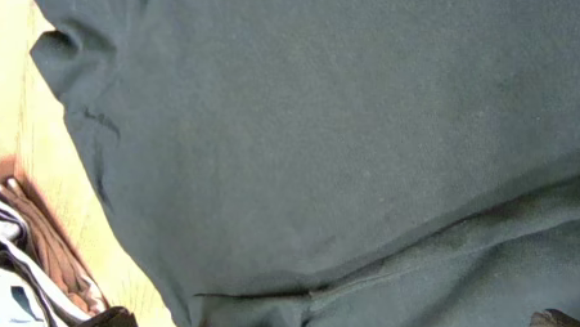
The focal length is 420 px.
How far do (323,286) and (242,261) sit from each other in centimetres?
8.5

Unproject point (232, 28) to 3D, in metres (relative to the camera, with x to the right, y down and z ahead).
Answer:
(-0.037, -0.089, 0.286)

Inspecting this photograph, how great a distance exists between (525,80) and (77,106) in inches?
16.81

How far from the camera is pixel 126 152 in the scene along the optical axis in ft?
1.399

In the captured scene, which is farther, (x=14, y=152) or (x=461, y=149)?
(x=14, y=152)

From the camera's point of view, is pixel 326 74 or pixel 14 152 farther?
pixel 14 152

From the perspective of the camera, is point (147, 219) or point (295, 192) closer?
point (295, 192)

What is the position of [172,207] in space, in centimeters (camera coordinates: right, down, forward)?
(-10.7, 4.2, 39.9)

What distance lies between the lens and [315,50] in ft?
0.806

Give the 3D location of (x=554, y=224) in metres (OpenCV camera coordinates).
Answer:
(0.125, 0.029, 0.183)

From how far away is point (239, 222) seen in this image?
1.111 ft

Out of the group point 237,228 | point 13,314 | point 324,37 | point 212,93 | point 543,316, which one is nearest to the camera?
point 543,316

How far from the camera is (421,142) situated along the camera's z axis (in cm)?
21.7

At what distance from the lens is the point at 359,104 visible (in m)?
0.236

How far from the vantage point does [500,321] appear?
0.214m

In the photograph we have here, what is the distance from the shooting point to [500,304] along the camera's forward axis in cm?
21.1

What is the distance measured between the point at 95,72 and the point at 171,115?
0.112 metres

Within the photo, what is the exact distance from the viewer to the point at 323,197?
273 mm

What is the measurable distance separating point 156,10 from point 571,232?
31.4cm

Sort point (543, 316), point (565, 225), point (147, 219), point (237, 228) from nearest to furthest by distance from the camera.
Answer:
point (543, 316)
point (565, 225)
point (237, 228)
point (147, 219)

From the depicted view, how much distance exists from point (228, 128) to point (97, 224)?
0.979ft

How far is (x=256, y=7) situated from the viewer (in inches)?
10.48

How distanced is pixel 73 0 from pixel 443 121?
1.189ft
